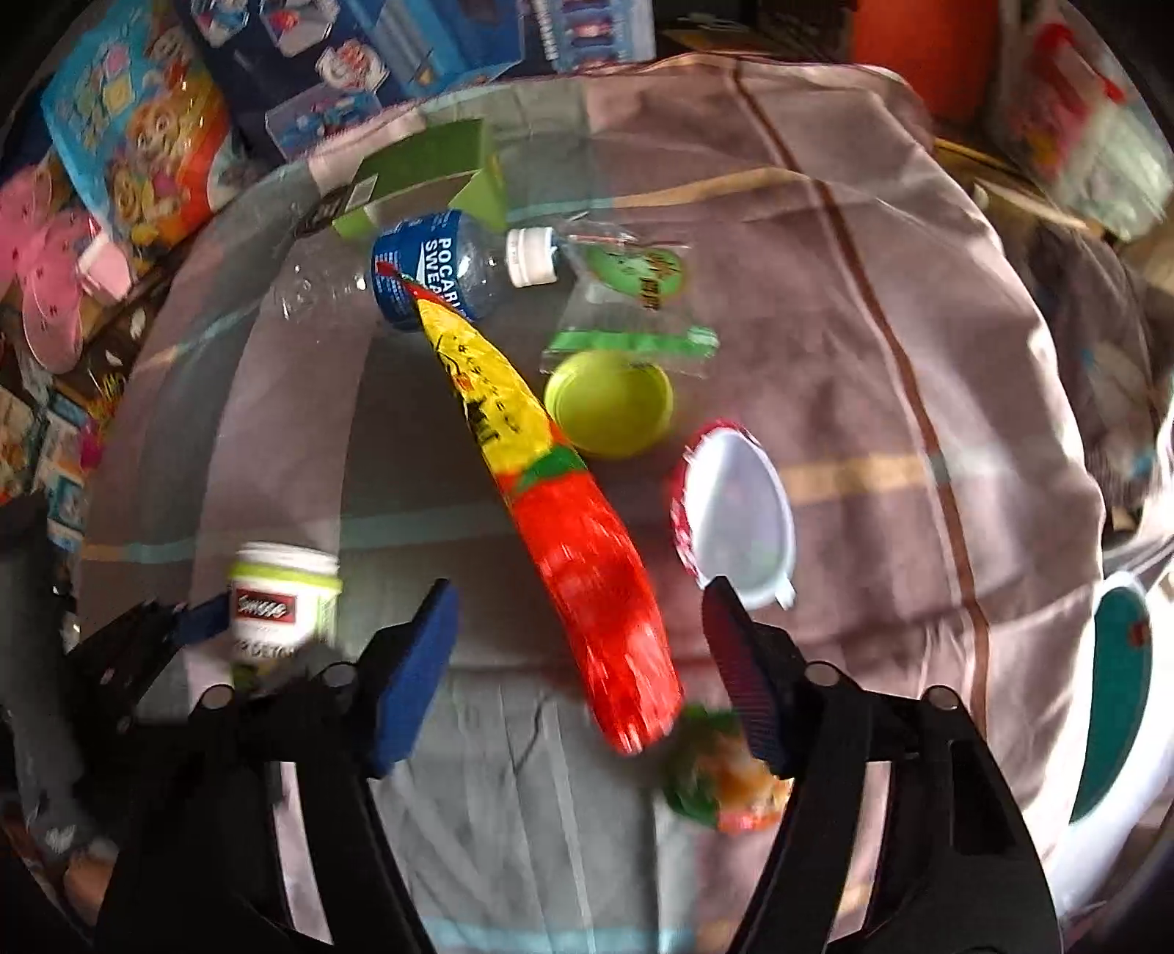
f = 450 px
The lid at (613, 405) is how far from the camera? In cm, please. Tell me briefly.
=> Measured from the camera, the lid at (613, 405) is 20.4 cm away.
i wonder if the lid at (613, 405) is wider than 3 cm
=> Yes
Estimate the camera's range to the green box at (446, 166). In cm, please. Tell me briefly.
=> The green box at (446, 166) lies at roughly 20.8 cm from the camera.
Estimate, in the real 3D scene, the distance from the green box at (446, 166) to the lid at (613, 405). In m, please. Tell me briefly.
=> As the crow flies, the green box at (446, 166) to the lid at (613, 405) is 0.173 m.
